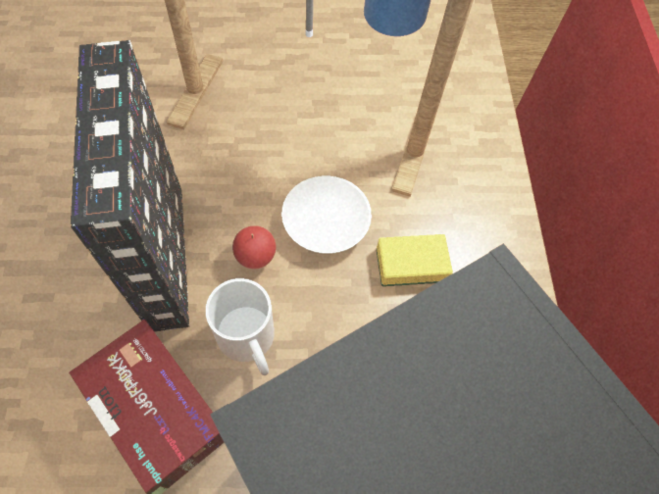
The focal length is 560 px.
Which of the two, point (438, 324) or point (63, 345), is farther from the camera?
point (63, 345)

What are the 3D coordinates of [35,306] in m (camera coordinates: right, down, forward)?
(-0.405, 0.082, 0.750)

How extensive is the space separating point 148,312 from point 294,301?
0.651ft

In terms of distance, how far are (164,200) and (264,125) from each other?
29.1cm

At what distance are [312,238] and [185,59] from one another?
341 millimetres

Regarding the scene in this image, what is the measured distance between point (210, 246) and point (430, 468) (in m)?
0.494

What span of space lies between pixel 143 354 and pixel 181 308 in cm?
7.4

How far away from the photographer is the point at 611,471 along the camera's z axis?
414 mm

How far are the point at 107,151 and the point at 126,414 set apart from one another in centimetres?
30.7

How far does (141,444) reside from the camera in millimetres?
619

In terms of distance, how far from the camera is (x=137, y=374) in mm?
654

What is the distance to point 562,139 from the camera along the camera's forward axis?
114.8 cm

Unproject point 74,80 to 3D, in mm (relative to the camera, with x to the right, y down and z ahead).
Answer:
(-437, -284, 934)

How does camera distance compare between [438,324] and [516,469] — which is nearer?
[516,469]

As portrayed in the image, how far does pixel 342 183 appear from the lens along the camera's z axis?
32.90 inches

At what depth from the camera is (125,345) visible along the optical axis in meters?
0.669

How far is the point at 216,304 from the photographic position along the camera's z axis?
0.697 meters

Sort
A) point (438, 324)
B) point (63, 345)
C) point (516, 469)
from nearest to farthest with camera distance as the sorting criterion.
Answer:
1. point (516, 469)
2. point (438, 324)
3. point (63, 345)

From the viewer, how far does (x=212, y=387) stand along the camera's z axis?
71.3 cm

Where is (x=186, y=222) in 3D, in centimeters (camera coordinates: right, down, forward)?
(-21.3, -3.7, 82.1)

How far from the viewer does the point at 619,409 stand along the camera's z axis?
1.428 ft

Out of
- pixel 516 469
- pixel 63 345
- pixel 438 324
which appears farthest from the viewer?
pixel 63 345
